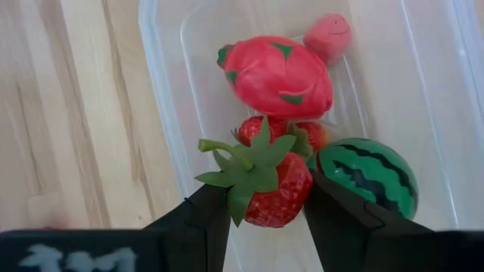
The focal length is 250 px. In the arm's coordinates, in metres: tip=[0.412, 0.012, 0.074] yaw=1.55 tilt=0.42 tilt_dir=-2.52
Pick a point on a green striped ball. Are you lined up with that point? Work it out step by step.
Green striped ball: pixel (367, 175)
Spot straight below the gripper: (267, 179)
Gap right in the image ≈ 0.045 m
Gap up in the image ≈ 0.000 m
Image right, in the arm's axes = (cos(yaw), sin(yaw)) = (cos(1.55), sin(1.55)) = (0.021, 1.000)
Image up, in the arm's axes = (-sin(yaw), cos(yaw)) = (-1.000, 0.021)
Move = gap right * image right + gap up * image up = 0.045 * (0.021, 1.000) + 0.000 * (-1.000, 0.021) = (0.001, 0.045) m
Goal = tip + move = (0.412, 0.012) + (0.001, 0.045) = (0.413, 0.057) m
Distance to move = sqrt(0.001^2 + 0.045^2) = 0.045 m
Lined up (within 0.02 m)? 0.045 >= 0.02, so no
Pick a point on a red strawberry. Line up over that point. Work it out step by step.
Red strawberry: pixel (276, 190)
Spot straight below the gripper: (267, 179)
Gap right in the image ≈ 0.008 m
Gap up in the image ≈ 0.002 m
Image right, in the arm's axes = (cos(yaw), sin(yaw)) = (cos(1.55), sin(1.55)) = (0.021, 1.000)
Image up, in the arm's axes = (-sin(yaw), cos(yaw)) = (-1.000, 0.021)
Move = gap right * image right + gap up * image up = 0.008 * (0.021, 1.000) + 0.002 * (-1.000, 0.021) = (-0.002, 0.008) m
Goal = tip + move = (0.412, 0.012) + (-0.002, 0.008) = (0.410, 0.020) m
Distance to move = sqrt((-0.002)^2 + 0.008^2) = 0.008 m
Lined up before moving (within 0.02 m)? 0.008 < 0.02, so yes
